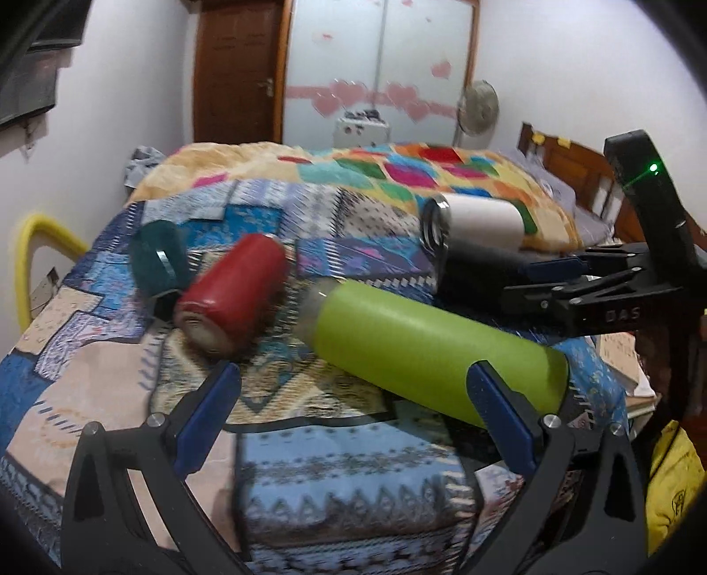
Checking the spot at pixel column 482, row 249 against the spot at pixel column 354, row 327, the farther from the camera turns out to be the spot at pixel column 482, row 249.
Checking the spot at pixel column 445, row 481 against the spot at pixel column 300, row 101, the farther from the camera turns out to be the spot at pixel column 300, row 101.
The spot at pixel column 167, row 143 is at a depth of 1.68 meters.
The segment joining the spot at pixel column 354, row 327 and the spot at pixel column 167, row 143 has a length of 2.54 meters.
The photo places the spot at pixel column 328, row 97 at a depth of 1.70 meters.
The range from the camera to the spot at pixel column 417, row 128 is 1.94 meters.
